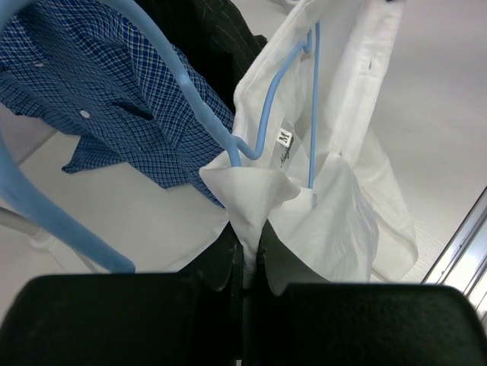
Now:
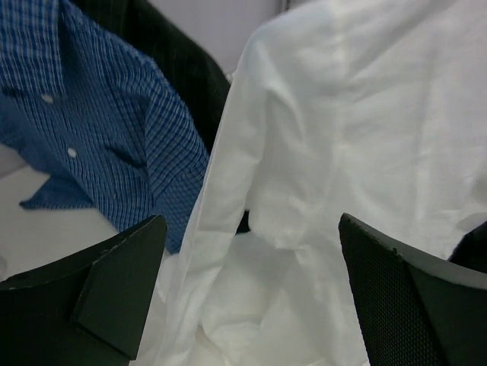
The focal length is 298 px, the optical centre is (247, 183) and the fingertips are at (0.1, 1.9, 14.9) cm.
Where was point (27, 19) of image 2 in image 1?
out of view
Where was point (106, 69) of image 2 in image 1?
[70, 19]
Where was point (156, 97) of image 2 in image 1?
[132, 42]
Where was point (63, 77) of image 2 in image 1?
[31, 38]
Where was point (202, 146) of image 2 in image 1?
[206, 88]
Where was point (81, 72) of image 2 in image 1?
[48, 25]
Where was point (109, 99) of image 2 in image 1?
[89, 53]
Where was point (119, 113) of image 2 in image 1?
[105, 66]
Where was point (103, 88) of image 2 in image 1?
[76, 42]
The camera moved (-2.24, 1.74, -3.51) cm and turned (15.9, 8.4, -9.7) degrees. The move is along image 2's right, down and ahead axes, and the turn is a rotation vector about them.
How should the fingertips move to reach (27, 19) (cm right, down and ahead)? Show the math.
In image 1: out of view, so can't triangulate
Depth by eye: about 23.8 cm
Right of the camera: about -17.8 cm
Down from the camera: about -13.2 cm
Offset = (right, down, depth) - fingertips = (-17.8, -13.2, 23.8) - (0.1, 1.9, 14.9) = (-17.9, -15.1, 8.9) cm
Would closing now pinch that exact spot? no
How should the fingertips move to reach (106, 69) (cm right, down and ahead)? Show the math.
In image 1: (70, 19)
Lens distortion: small
With the camera's turn undone = (70, 19) rotated by (-15.9, -8.4, 9.7) degrees = (55, 76)
Parallax in x = 55 - 106 = -51 px
Pixels from centre = 55 - 247 = -192 px
Depth = (focal length * move right - pixels from centre * move ahead) / parallax = (298 * (-2.24) - (-192) * (-3.51)) / (-51) = (-667.52 - 673.92) / (-51) = -1341.44 / (-51) = 26.3 cm
Right of the camera = (x - centre x) * depth / focal length = (106 - 247) * 26.3 / 298 = -12.4 cm
Down from the camera = (y - centre y) * depth / focal length = (69 - 183) * 26.3 / 298 = -10.1 cm
Offset = (right, down, depth) - fingertips = (-12.4, -10.1, 26.3) - (0.1, 1.9, 14.9) = (-12.5, -12.0, 11.4) cm
Would closing now pinch that exact spot? no
